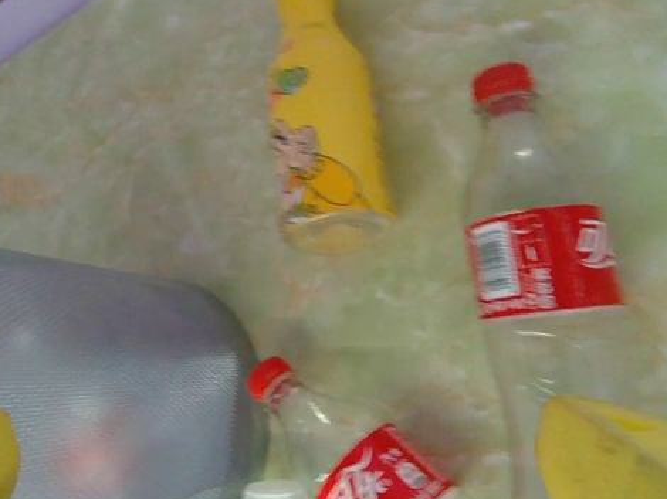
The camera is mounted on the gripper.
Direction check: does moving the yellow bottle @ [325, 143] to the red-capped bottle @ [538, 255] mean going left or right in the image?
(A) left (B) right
B
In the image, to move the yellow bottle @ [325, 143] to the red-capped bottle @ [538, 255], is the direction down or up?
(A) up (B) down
B
